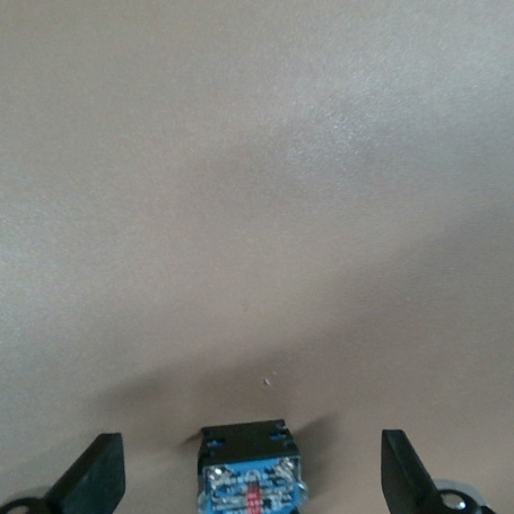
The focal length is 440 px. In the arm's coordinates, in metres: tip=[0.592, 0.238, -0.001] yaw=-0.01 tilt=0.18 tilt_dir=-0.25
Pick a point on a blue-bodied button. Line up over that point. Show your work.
Blue-bodied button: pixel (250, 484)
Going straight down, the gripper lands at: (255, 441)
Offset right in the image ≈ -0.004 m
Offset up in the image ≈ -0.006 m
Image right, in the arm's axes = (cos(yaw), sin(yaw)) = (cos(-0.01), sin(-0.01)) = (1.000, -0.010)
Image up, in the arm's axes = (-sin(yaw), cos(yaw)) = (0.010, 1.000)
Move = offset right × image right + offset up × image up = -0.004 × (1.000, -0.010) + (-0.006) × (0.010, 1.000) = (-0.004, -0.006) m
Goal = tip + move = (0.592, 0.238) + (-0.004, -0.006) = (0.588, 0.232) m
Distance to move = √((-0.004)² + (-0.006)²) = 0.007 m
Lined up already (within 0.02 m)? 0.007 < 0.02, so yes
